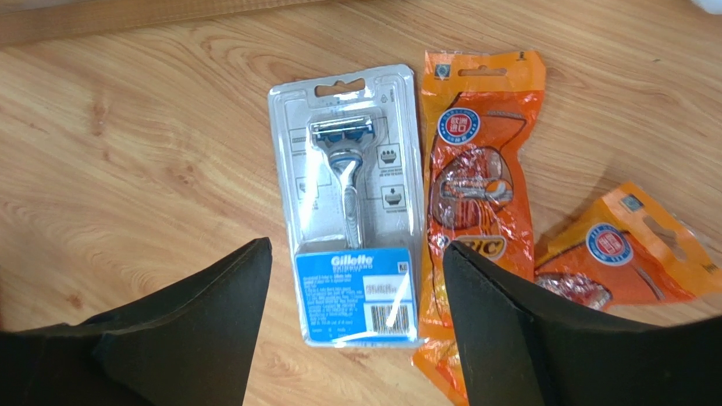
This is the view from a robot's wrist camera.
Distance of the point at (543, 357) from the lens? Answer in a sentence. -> The camera is 6.8 centimeters from the point at (543, 357).
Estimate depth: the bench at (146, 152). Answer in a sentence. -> The camera is 29.6 centimeters from the bench at (146, 152).
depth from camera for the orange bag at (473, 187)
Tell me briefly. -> Estimated at 22.9 centimeters.
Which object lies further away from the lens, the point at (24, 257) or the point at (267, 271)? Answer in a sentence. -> It would be the point at (24, 257).
